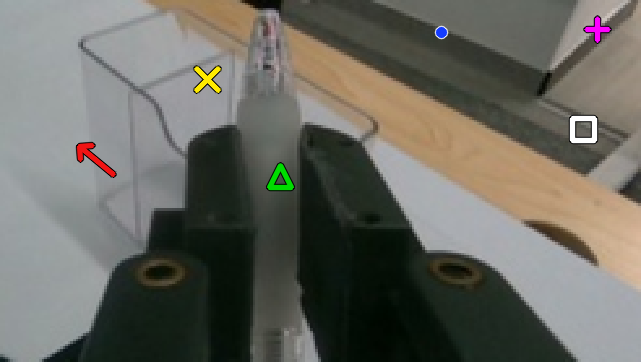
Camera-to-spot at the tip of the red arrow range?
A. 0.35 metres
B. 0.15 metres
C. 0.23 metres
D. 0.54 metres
A
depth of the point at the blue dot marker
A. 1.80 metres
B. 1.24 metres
A
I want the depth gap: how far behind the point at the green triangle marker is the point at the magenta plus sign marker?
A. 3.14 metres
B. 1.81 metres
B
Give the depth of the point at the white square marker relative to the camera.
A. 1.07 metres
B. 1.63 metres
B
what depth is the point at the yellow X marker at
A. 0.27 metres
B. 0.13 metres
A
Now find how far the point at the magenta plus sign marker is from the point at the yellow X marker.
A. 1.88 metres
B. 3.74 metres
A
